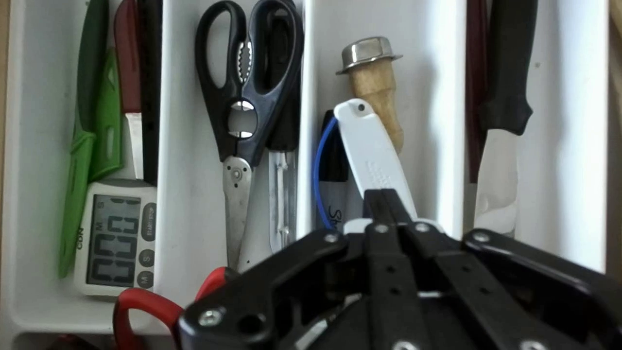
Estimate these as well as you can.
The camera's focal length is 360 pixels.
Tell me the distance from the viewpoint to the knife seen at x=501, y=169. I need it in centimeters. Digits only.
24
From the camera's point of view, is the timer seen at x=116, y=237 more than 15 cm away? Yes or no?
Yes
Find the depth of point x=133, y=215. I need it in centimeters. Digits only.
25
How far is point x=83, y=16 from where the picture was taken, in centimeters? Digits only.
27
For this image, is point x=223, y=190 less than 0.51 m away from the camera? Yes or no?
Yes
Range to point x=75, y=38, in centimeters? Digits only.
26
